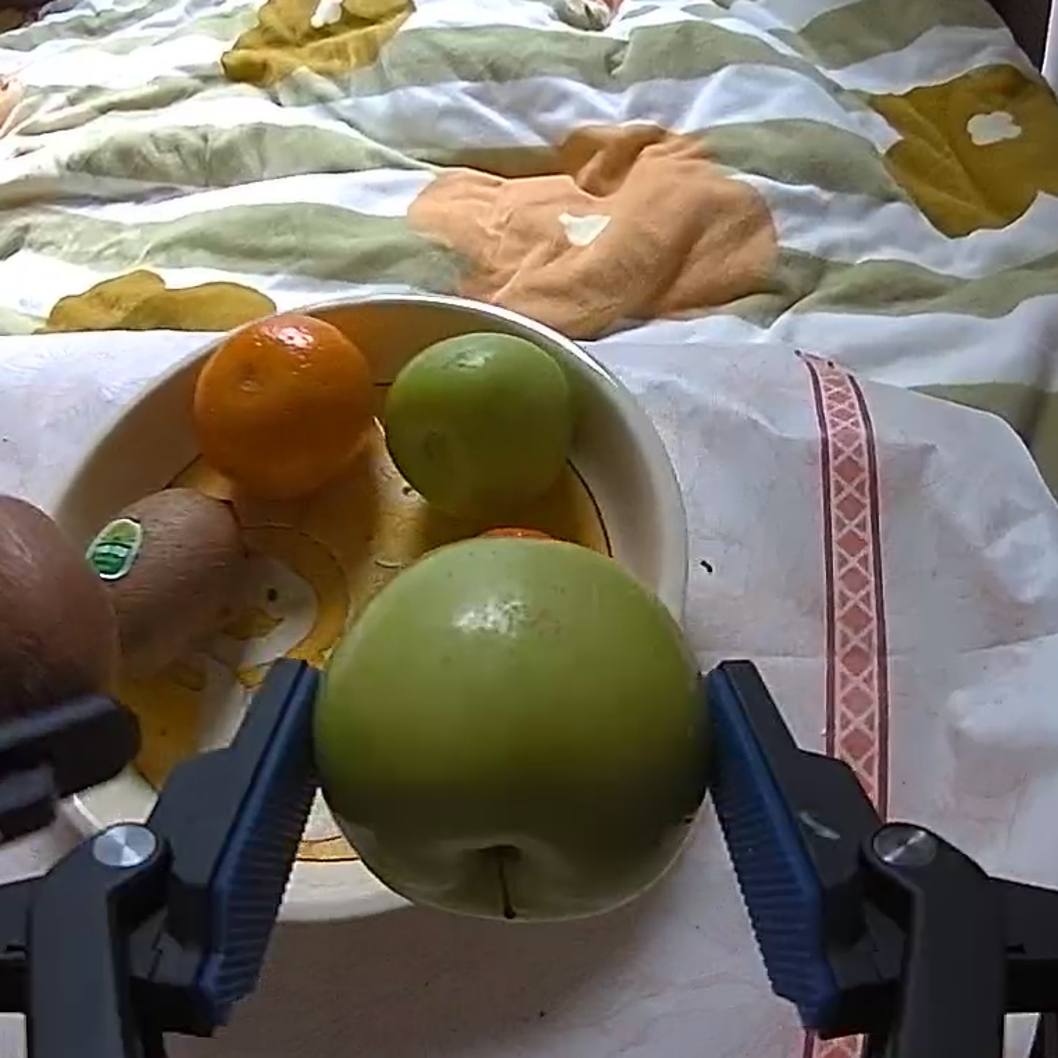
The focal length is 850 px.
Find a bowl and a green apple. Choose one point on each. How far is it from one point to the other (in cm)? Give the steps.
Bowl: pixel (325, 553), depth ≈ 25.9 cm
Green apple: pixel (510, 721), depth ≈ 9.3 cm
Difference in the image plane ≈ 5.7 cm
Depth difference = 25.9 - 9.3 = 16.6 cm
Distance = √(difference in the image plane² + depth difference²) = √(5.7² + 16.6²) = 17.6 cm
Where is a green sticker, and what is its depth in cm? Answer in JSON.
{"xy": [117, 546], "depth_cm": 22.2}
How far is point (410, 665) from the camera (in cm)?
10.0
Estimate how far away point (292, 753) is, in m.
0.099
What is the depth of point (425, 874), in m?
0.098
